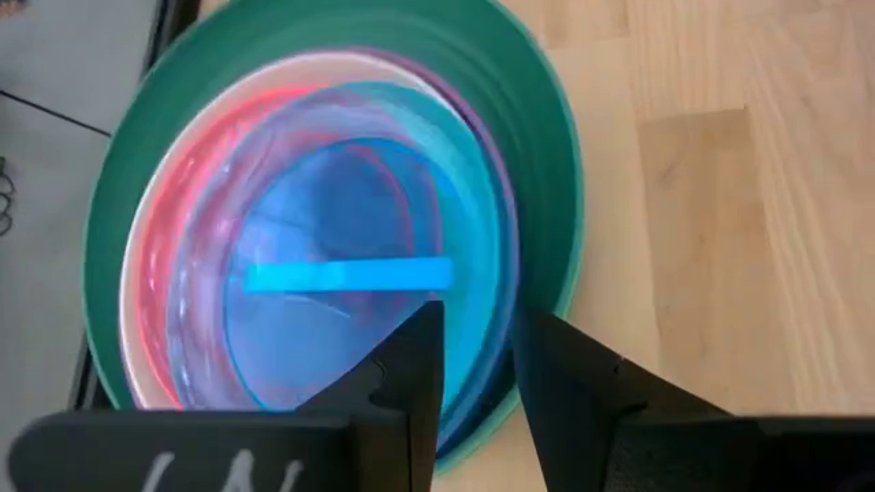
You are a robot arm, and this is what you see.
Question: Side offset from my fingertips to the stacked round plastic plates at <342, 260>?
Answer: My estimate is 2.1 inches left.

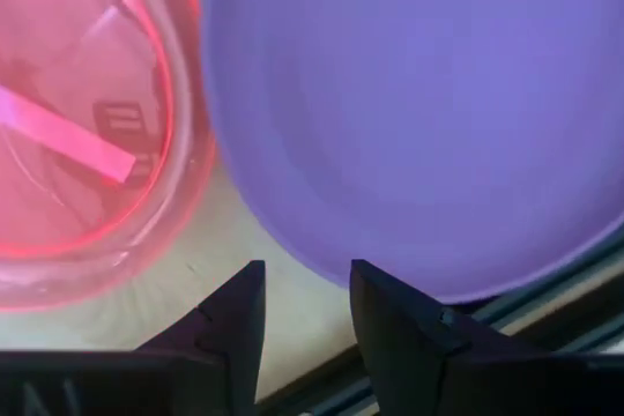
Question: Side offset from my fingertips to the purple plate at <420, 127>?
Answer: My estimate is 2.0 inches right.

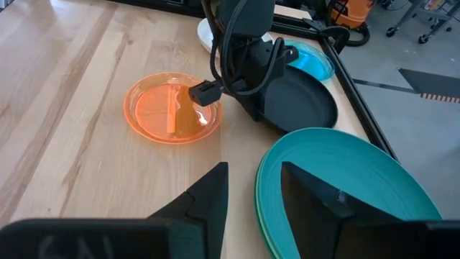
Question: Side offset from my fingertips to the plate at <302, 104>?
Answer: My estimate is 5.1 inches right.

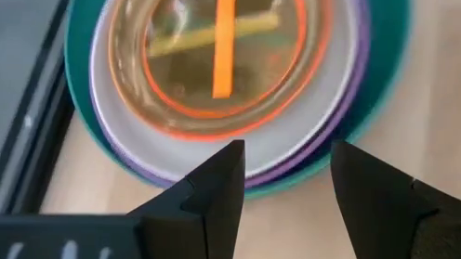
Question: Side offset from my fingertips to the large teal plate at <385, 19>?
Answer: My estimate is 2.7 inches right.

